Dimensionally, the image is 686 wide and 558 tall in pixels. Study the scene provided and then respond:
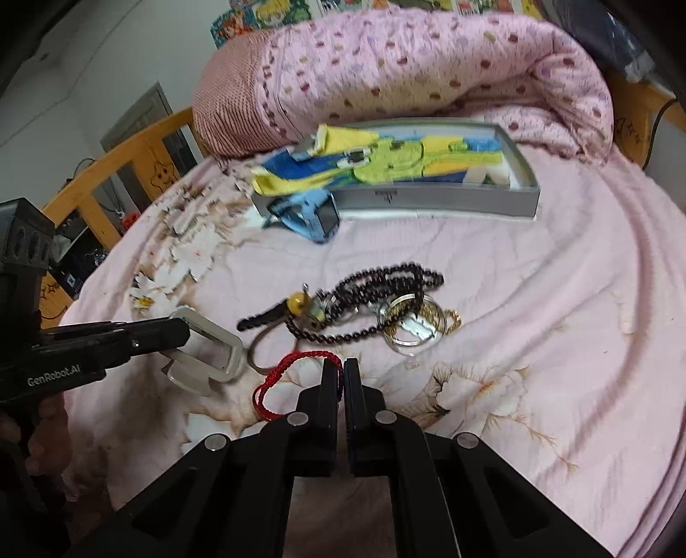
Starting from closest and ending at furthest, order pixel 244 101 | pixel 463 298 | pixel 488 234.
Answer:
pixel 463 298, pixel 488 234, pixel 244 101

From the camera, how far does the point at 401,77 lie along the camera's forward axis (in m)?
0.301

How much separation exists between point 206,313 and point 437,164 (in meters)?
0.343

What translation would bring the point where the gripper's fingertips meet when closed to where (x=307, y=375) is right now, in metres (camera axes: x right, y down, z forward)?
(-0.022, 0.015, 0.044)

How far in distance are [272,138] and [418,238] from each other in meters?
0.457

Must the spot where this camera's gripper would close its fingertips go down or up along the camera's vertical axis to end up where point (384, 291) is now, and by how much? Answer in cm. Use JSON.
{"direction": "up", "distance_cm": 4.2}

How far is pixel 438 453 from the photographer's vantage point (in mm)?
67

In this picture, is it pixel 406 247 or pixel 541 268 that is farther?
pixel 406 247

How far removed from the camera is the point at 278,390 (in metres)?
0.170

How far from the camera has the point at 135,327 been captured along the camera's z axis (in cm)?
12.1

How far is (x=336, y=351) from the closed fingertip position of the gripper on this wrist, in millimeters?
51

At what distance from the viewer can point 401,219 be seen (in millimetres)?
254

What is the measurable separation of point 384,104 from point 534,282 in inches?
15.37

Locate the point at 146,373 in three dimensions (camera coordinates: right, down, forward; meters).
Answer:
(-0.188, 0.073, 0.200)

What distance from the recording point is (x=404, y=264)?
205mm

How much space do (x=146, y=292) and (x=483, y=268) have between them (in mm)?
392

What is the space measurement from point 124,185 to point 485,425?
8.201 ft

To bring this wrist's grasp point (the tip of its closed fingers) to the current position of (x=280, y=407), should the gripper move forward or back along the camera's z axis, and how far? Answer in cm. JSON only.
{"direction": "forward", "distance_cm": 3.2}

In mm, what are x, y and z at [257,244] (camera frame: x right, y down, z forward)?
(-93, -63, 288)

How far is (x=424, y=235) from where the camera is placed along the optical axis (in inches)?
9.05

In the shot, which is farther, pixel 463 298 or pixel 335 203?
pixel 335 203

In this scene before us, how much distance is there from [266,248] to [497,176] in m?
0.249

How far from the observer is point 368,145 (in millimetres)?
409

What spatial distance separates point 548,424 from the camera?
10.0 centimetres

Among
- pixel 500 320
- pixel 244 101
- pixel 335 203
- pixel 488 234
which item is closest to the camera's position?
pixel 500 320

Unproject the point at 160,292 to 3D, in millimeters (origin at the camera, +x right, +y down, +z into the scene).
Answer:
(-231, -8, 287)
